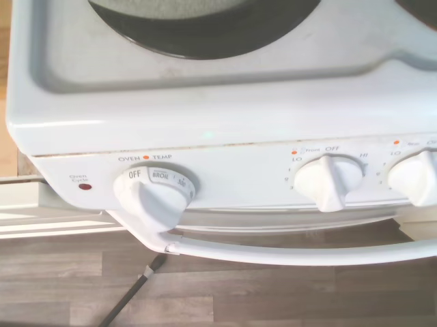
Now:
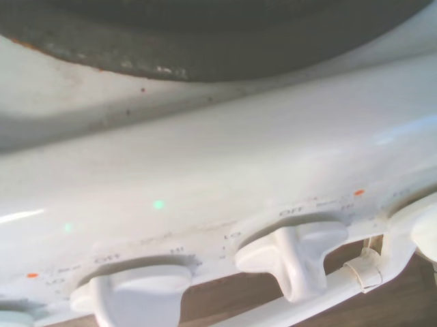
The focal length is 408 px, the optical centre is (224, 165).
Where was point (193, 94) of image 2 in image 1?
out of view
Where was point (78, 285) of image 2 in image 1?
[403, 159]
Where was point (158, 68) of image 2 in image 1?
out of view
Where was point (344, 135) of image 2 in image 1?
out of view
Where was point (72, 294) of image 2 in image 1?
[400, 163]
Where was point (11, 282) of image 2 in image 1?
[384, 144]
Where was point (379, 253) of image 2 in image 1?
out of view
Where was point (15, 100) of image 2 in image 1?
[423, 50]
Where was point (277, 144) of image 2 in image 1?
out of view
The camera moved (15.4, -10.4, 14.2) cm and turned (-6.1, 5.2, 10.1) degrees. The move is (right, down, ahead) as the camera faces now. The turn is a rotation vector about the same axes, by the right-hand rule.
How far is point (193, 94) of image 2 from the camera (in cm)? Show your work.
In image 1: out of view, so can't triangulate
Depth ≈ 13.1 cm
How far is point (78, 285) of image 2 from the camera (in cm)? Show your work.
In image 1: (403, 159)
Lens distortion: small
Without the rotation = (403, 159) rotated by (6.1, -5.2, -10.1) degrees = (355, 89)
Disparity in x = 355 - 78 = 277 px
Pixels from centre = 355 - 224 = 131 px
Depth = (focal length × move right - pixels from centre × move ahead) / disparity = (408 × 15.4 - 131 × 14.2) / 277 = (6283.2 - 1860.2) / 277 = 4423 / 277 = 16.0 cm
